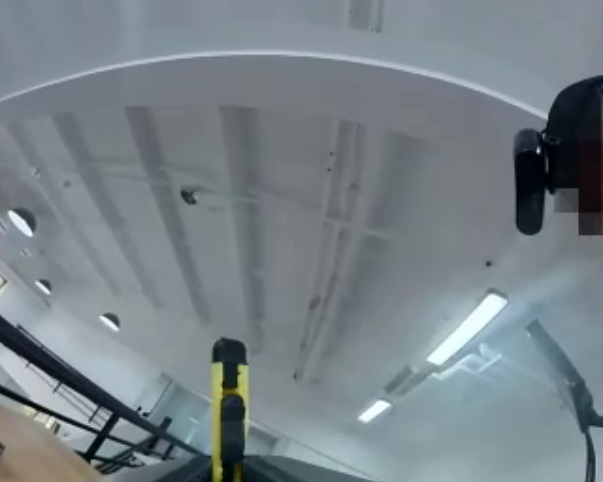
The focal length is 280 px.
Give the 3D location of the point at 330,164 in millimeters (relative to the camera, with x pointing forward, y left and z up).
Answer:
(2596, -260, 661)

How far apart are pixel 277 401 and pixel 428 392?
3283mm

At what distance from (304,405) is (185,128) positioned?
5.839 meters

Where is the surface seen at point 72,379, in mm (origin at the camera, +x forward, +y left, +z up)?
(976, 1103, -637)

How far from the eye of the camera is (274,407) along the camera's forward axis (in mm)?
5689

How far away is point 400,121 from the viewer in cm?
106.4

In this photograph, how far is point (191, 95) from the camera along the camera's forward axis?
1.232 metres

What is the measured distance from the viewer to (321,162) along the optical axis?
294.3cm

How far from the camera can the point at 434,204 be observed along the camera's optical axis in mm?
2679

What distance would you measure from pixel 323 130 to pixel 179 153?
6.125 feet

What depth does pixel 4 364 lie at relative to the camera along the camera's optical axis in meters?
4.383

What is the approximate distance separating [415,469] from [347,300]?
4.248m

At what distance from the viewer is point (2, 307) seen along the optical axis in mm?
5069

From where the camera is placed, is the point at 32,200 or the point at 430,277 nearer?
the point at 430,277

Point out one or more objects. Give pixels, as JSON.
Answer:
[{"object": "knife", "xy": [223, 450]}]

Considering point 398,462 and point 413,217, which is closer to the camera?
point 413,217

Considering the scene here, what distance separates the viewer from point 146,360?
20.085 feet
